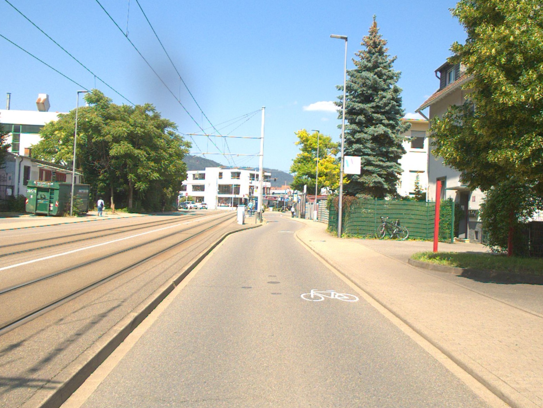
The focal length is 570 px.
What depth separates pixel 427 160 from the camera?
40.7 m

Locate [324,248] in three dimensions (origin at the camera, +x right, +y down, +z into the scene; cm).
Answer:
(190, 151, 2041)

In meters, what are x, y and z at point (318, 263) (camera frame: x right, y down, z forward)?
(1.28, 1.55, 15.49)

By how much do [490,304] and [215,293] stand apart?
14.8 feet

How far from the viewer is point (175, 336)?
674 cm

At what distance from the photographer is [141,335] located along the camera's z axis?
6.78m

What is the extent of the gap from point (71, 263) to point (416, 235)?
62.0 ft

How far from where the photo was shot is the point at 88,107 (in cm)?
7215

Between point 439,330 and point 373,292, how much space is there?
3235 mm

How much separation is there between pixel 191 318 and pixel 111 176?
60269 millimetres

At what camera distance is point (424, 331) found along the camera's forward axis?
6.97 meters

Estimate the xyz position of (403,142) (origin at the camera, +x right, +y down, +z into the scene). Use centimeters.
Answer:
(940, -416, 4069)

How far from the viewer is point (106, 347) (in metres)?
5.66

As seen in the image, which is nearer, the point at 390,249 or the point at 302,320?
the point at 302,320

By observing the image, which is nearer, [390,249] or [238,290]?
[238,290]

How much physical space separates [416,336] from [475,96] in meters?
5.27

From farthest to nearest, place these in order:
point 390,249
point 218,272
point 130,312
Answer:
point 390,249
point 218,272
point 130,312

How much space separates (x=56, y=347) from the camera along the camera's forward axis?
18.1ft

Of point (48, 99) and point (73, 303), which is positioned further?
point (48, 99)

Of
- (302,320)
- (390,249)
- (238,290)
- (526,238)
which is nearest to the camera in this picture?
(302,320)

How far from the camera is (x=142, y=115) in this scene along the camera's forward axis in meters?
66.5

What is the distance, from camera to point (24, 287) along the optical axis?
9060 mm

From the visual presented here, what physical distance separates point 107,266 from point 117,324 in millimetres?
5909
